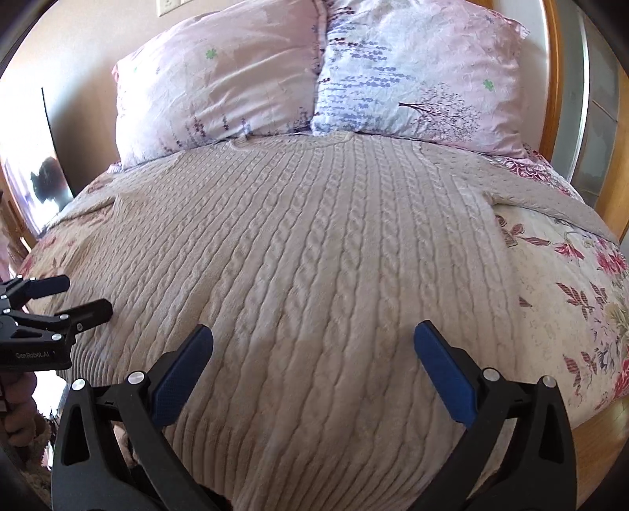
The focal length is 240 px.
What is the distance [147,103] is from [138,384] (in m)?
0.57

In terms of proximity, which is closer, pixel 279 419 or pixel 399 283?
pixel 279 419

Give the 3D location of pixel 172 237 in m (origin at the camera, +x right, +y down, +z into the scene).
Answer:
(-0.133, -0.017, 0.200)

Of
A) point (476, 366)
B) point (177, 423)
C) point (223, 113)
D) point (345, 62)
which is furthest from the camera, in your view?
point (223, 113)

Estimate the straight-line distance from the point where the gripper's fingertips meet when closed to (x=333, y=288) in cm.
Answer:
2.4

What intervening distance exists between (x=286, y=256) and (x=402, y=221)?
0.10 m

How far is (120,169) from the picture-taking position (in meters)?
0.49

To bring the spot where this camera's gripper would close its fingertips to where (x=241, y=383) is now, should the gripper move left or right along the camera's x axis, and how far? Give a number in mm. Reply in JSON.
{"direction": "left", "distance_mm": 37}

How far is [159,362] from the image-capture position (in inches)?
2.76

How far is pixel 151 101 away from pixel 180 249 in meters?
0.43

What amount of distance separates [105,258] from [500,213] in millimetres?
431

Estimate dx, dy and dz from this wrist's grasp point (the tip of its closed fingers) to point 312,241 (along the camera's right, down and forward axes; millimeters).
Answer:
(-2, -47, 44)

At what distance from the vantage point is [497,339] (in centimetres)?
10.2

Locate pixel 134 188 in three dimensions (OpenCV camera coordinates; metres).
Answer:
(-0.317, -0.119, 0.329)

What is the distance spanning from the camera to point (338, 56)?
12.71 inches

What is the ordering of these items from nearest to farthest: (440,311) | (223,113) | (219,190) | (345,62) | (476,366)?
(476,366)
(440,311)
(219,190)
(345,62)
(223,113)

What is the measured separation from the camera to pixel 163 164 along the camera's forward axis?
15.08 inches

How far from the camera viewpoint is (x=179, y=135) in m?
0.40

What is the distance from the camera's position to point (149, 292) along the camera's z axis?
0.493 feet

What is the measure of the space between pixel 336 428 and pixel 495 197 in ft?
0.86

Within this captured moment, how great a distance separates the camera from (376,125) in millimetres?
358

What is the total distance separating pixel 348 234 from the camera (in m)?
0.18

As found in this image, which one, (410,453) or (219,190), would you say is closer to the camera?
(410,453)

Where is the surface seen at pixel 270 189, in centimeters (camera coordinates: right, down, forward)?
(-4.6, -7.0, 24.9)

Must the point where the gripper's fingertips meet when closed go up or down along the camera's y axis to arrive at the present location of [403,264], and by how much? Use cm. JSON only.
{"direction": "up", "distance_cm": 3.1}

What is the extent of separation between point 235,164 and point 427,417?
35.2 centimetres

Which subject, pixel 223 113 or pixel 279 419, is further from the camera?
pixel 223 113
